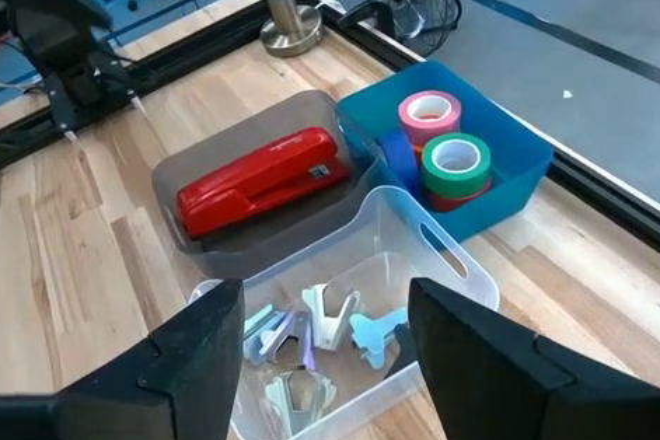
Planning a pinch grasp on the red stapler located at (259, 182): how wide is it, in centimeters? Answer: 5.9 centimeters.
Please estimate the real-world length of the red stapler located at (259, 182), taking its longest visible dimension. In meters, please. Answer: 0.170 meters.
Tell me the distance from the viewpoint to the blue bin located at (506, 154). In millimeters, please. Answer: 421 millimeters.
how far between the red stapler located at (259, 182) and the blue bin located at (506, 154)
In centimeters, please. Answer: 23.4 centimeters.
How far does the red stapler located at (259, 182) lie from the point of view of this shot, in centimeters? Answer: 44.6 centimeters.
